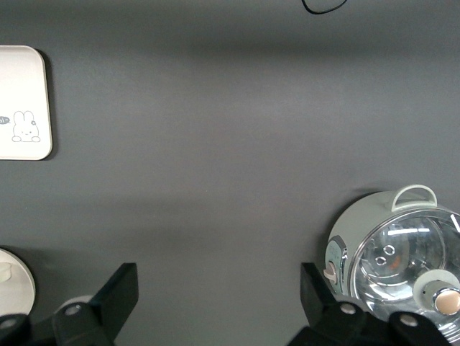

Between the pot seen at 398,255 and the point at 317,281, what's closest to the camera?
The point at 317,281

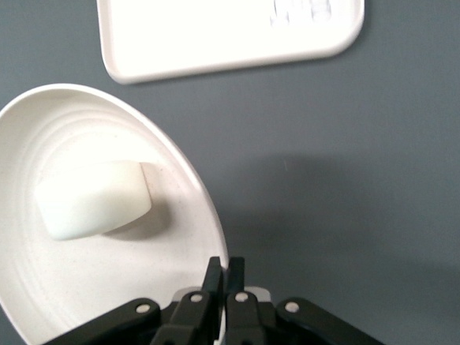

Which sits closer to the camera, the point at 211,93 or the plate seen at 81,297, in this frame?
The plate seen at 81,297

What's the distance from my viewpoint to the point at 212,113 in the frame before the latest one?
0.555 m

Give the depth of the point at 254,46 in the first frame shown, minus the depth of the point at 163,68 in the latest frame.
0.175 m

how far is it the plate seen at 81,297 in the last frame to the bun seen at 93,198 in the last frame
0.102 m

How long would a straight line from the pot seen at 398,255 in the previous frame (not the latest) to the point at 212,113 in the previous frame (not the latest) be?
0.423 m

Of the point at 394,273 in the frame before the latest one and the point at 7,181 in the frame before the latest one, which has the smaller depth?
The point at 394,273 in the frame before the latest one

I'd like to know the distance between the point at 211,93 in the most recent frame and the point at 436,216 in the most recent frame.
0.256 m

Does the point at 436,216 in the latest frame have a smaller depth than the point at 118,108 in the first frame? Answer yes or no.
Yes

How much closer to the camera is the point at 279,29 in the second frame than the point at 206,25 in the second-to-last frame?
0.228 m

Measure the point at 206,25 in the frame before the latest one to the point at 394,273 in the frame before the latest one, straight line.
0.585 m

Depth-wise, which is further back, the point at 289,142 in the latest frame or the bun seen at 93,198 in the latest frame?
The point at 289,142 in the latest frame

